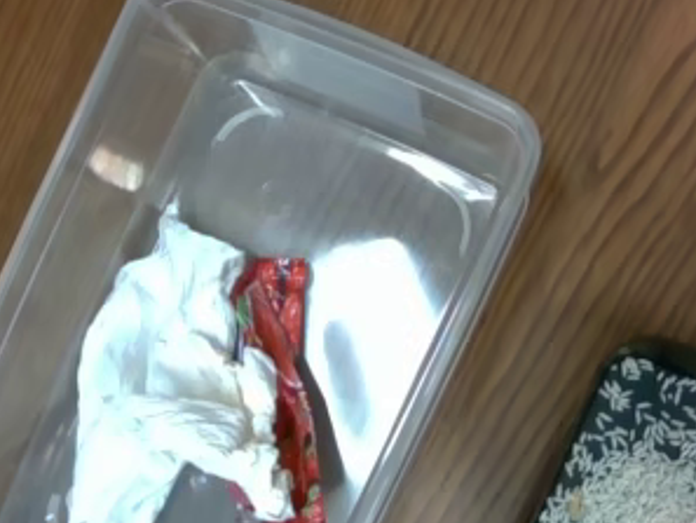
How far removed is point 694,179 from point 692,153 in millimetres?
13

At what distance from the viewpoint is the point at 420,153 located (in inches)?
15.56

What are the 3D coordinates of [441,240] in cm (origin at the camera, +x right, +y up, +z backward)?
(4.8, 1.0, -39.3)

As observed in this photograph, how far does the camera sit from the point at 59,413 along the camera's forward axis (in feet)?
1.35

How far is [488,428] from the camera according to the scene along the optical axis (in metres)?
0.38

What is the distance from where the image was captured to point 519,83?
15.60 inches

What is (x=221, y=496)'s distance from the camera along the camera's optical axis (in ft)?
1.31

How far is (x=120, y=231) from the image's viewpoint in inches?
16.17

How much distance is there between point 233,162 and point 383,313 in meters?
0.12

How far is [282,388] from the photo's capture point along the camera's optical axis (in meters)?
0.37

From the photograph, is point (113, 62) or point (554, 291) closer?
point (113, 62)

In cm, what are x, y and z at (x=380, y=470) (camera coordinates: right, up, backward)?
(1.7, -10.7, -38.5)

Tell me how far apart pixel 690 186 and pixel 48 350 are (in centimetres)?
33.9

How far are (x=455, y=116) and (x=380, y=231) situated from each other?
95 millimetres

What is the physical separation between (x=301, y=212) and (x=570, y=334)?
151 millimetres

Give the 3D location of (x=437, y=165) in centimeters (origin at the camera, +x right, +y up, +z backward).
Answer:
(4.5, 4.8, -39.4)

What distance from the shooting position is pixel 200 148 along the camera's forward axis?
41.9 cm

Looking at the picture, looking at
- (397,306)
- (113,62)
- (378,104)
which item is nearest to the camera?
(113,62)

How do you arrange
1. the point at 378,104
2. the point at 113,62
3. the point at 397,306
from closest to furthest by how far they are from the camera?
1. the point at 113,62
2. the point at 378,104
3. the point at 397,306

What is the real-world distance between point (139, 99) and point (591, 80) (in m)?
0.22

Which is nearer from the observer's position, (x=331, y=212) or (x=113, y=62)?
(x=113, y=62)

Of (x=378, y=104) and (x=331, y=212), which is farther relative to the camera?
(x=331, y=212)

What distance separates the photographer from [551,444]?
1.227ft
